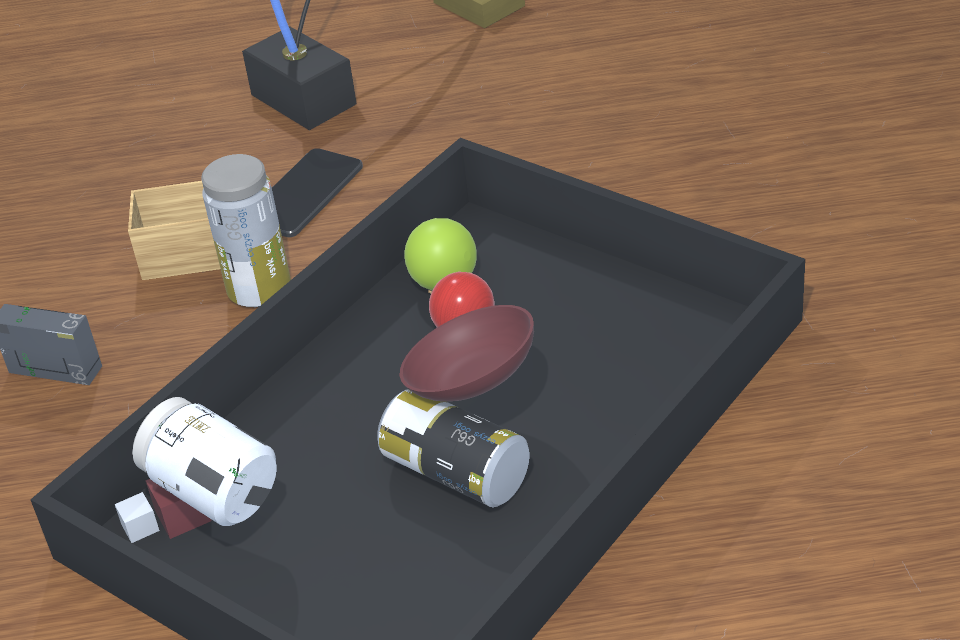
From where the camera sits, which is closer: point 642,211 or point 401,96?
point 642,211

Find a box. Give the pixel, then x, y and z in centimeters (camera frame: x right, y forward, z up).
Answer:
[48,344], at (-41.0, 157.9, -2.3)

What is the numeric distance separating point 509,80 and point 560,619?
80.0 cm

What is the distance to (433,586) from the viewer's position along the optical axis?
1.371m

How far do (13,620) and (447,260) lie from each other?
0.522 metres

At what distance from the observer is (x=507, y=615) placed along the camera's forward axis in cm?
127.2

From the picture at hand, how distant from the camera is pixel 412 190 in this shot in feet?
5.487

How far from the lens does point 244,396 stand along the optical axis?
156.1cm

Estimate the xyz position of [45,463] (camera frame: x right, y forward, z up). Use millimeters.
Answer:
(-399, 1526, -132)

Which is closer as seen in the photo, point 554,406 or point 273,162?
point 554,406

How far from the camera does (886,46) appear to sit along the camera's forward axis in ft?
6.322

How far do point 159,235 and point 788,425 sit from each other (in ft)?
2.161

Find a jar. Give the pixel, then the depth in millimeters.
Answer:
(245, 229), 1599 millimeters

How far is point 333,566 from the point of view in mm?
1397

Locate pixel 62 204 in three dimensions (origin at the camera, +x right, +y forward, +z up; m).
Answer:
(-0.460, 1.834, 0.127)

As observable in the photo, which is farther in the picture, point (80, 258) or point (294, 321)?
point (80, 258)

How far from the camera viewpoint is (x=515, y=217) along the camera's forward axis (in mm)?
1734

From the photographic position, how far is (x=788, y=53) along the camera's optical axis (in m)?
1.934

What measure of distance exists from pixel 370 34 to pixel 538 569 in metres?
0.953
